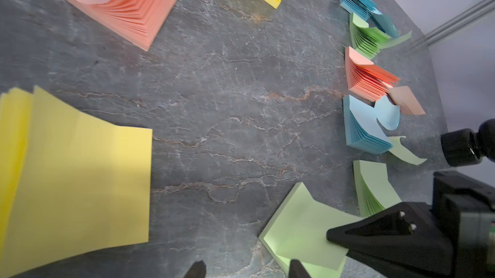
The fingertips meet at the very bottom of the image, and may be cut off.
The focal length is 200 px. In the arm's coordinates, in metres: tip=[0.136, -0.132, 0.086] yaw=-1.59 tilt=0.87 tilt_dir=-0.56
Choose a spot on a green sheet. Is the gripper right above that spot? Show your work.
Green sheet: at (285, 236)
Where the gripper would land: (193, 248)
Offset right in the image ≈ 0.084 m
Offset up in the image ≈ 0.006 m
Image right, in the arm's axes = (cos(yaw), sin(yaw)) = (cos(-1.59), sin(-1.59)) = (-0.019, -1.000)
Image up, in the arm's axes = (-sin(yaw), cos(yaw)) = (1.000, -0.019)
Move = offset right * image right + offset up * image up = 0.084 * (-0.019, -1.000) + 0.006 * (1.000, -0.019) = (0.004, -0.084) m
New position = tip + move = (0.136, -0.132) + (0.004, -0.084) = (0.140, -0.216) m
Distance to move = sqrt(0.004^2 + (-0.084)^2) = 0.084 m
Lined up (within 0.02 m)? 0.084 >= 0.02, so no
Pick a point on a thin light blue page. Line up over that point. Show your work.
Thin light blue page: at (386, 110)
Where the gripper would land: (193, 248)
Offset right in the image ≈ 0.369 m
Offset up in the image ≈ 0.208 m
Image right, in the arm's axes = (cos(yaw), sin(yaw)) = (cos(-1.59), sin(-1.59)) = (-0.019, -1.000)
Image up, in the arm's axes = (-sin(yaw), cos(yaw)) = (1.000, -0.019)
Move = offset right * image right + offset up * image up = 0.369 * (-0.019, -1.000) + 0.208 * (1.000, -0.019) = (0.201, -0.373) m
New position = tip + move = (0.136, -0.132) + (0.201, -0.373) = (0.337, -0.505) m
Distance to move = sqrt(0.201^2 + (-0.373)^2) = 0.424 m
Lined up before moving (within 0.02 m)? 0.424 >= 0.02, so no
